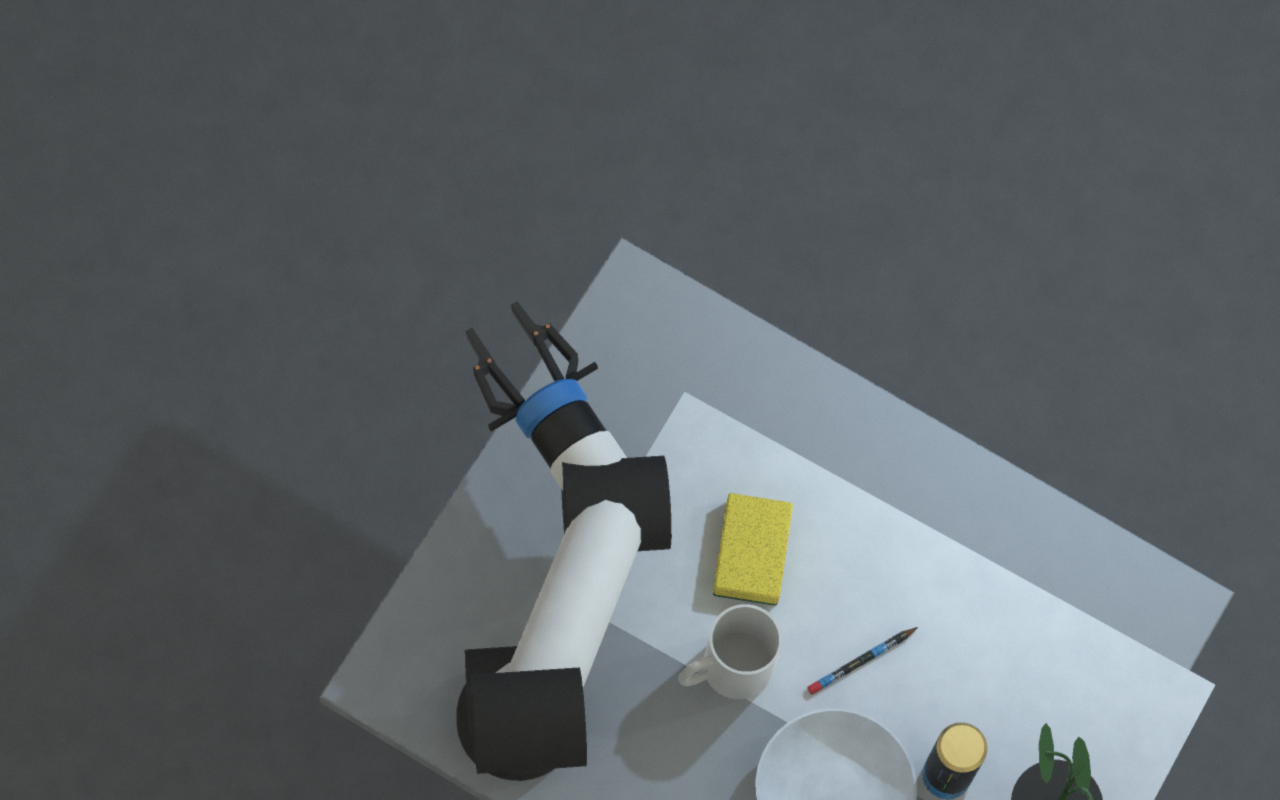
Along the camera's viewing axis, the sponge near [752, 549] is 406 centimetres out.
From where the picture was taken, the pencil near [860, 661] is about 405 centimetres away.
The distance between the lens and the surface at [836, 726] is 401 centimetres.
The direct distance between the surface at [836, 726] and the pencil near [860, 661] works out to 8 centimetres.
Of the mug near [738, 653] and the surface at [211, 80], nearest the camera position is the mug near [738, 653].
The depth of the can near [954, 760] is 389 centimetres.
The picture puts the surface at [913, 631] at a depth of 406 centimetres.
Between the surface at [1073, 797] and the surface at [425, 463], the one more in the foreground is the surface at [1073, 797].
